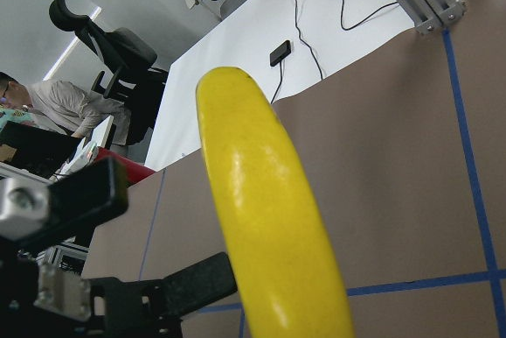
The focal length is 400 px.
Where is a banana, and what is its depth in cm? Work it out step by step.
Position in the image: (292, 292)
Endpoints: (225, 243), (319, 216)
Size in pixels = √((319 - 225)² + (243 - 216)²) = 98 px
Real size ≈ 3.6 cm
Depth = focal length × real size / size in pixels = 400 × 3.6 / 98 = 14.7 cm
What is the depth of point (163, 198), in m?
1.057
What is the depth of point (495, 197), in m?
0.454
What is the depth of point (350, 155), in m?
0.638
